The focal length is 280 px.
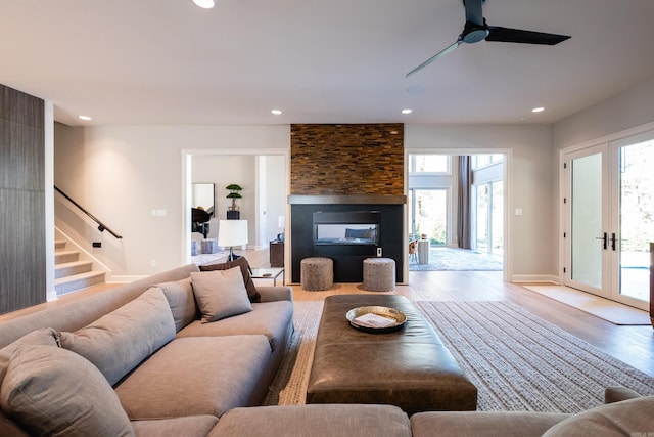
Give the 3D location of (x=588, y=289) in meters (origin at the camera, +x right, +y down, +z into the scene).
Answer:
(3.98, 1.07, 4.34)

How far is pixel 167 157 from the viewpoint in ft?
16.8

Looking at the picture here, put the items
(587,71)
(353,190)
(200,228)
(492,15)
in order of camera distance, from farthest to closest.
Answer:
(200,228) > (353,190) > (587,71) > (492,15)

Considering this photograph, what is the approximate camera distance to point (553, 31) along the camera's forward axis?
2496 mm

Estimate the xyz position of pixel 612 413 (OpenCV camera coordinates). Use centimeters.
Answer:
(62, 42, 62)

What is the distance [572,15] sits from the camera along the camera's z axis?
228 centimetres

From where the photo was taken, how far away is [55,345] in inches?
42.6

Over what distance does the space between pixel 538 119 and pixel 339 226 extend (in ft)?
12.4

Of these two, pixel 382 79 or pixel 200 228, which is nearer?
pixel 382 79

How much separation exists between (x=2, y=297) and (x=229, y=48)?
4037mm

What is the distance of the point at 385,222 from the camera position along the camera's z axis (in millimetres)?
4980

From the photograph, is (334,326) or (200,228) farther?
(200,228)

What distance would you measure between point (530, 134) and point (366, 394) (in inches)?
219

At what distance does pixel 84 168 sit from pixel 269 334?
537 cm

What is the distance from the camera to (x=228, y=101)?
3998mm

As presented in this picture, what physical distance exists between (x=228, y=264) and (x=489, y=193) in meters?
8.29

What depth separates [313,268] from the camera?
178 inches

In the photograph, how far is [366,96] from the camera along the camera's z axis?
12.6 ft

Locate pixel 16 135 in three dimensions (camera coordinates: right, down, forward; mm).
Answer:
(-3987, -1064, 3656)

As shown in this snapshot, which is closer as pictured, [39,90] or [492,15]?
[492,15]

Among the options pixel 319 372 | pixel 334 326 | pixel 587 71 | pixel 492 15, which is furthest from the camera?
pixel 587 71

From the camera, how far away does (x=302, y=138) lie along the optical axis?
4.99 m

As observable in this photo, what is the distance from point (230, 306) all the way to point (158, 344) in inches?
23.1
